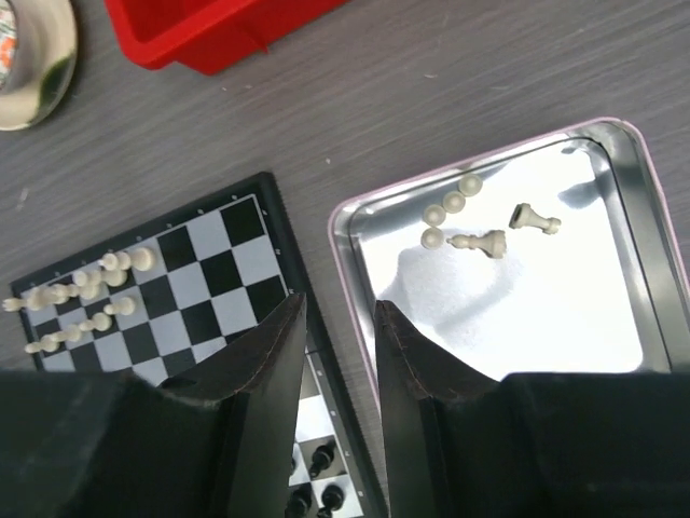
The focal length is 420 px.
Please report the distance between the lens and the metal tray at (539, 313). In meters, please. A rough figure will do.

About 0.29 m

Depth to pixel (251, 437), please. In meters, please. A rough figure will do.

About 0.07 m

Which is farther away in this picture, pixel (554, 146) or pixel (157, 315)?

Pixel (157, 315)

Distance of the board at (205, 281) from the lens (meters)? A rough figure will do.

About 0.34 m

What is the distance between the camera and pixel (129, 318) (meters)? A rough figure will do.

About 0.36 m

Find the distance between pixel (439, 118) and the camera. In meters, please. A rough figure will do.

About 0.30 m

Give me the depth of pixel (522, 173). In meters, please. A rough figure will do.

About 0.28 m

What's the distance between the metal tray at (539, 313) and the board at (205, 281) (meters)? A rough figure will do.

About 0.25 m

